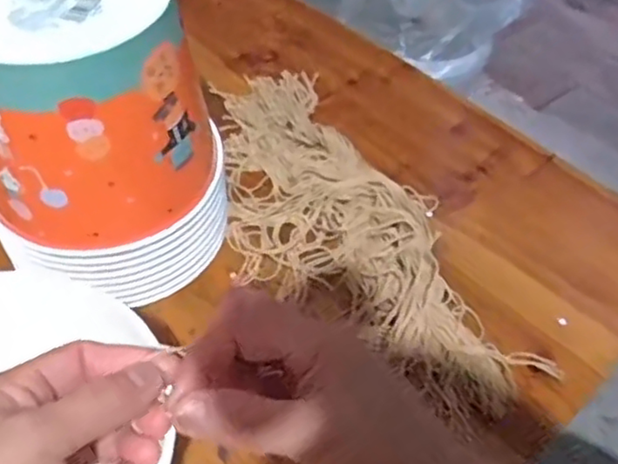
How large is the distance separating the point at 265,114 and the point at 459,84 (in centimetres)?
73.6

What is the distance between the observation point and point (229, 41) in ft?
2.188

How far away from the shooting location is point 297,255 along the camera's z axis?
0.492 metres

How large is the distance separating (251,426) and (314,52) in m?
0.484

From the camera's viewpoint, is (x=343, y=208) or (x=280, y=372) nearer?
(x=280, y=372)

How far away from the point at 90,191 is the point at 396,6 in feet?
3.211

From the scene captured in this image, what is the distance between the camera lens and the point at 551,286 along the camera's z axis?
1.613 ft

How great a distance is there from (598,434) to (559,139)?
0.865m

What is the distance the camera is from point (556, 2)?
2.173 m

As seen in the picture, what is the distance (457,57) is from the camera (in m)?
1.229

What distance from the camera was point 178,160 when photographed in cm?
39.8

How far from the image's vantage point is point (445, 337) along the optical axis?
17.47 inches

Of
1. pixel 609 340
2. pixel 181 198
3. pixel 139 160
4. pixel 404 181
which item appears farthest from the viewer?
pixel 404 181

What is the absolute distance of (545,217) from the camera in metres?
0.529

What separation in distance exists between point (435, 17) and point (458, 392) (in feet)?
3.105

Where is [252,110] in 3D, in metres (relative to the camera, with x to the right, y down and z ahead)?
(-0.051, -0.110, 0.586)

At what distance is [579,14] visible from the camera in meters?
2.243

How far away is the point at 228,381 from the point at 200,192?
199mm

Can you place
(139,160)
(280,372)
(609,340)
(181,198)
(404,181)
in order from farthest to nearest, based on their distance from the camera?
1. (404,181)
2. (609,340)
3. (181,198)
4. (139,160)
5. (280,372)

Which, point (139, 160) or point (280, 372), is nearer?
point (280, 372)

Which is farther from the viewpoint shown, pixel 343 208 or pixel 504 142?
pixel 504 142

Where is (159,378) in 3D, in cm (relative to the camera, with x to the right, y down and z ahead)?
(-6.2, 6.0, 26.8)

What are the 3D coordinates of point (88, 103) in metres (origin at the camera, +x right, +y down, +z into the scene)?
(-0.115, -0.067, 0.338)
